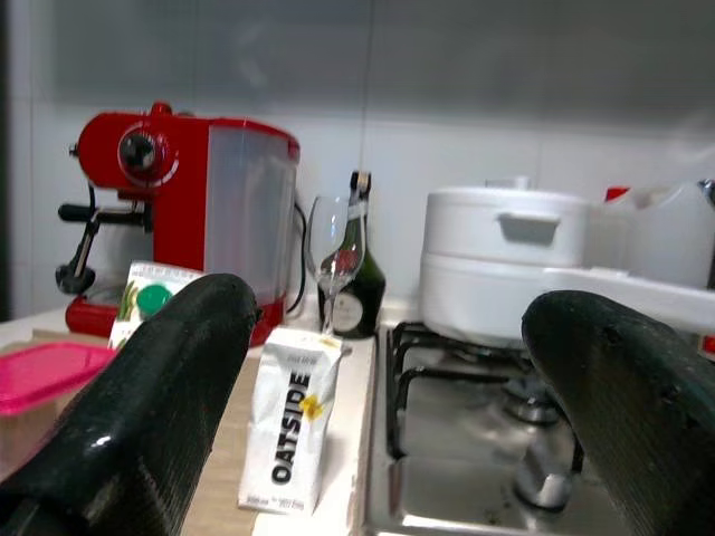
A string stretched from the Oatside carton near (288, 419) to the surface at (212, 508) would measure 6.1 centimeters.
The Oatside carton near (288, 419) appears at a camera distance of 25.2 centimeters.
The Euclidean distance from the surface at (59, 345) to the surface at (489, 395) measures 35.1 centimeters.
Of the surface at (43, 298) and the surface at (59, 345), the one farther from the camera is the surface at (43, 298).
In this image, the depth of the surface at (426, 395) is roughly 41.3 centimeters.
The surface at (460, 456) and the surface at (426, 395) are 10.4 centimeters apart.
